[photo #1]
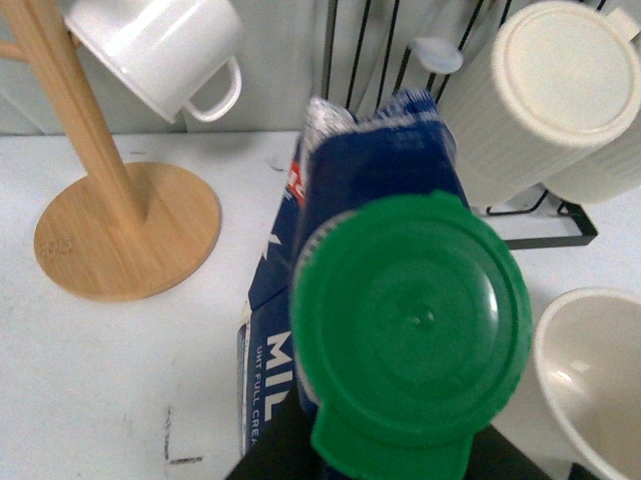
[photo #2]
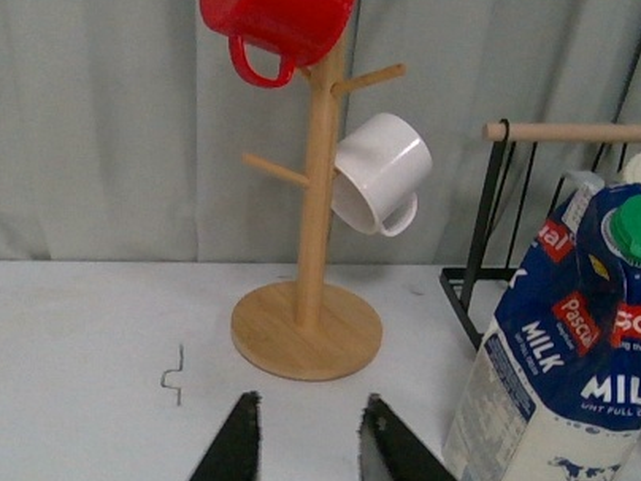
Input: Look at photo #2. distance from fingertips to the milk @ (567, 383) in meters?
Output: 0.246 metres.
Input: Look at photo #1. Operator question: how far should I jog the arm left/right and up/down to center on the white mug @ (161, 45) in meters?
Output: Left: 0.084 metres and up: 0.058 metres.
